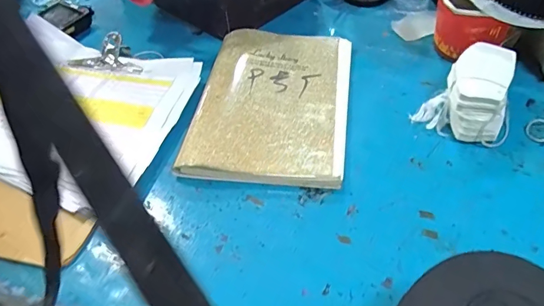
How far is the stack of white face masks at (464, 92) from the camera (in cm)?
46.6
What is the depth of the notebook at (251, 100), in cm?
51.0
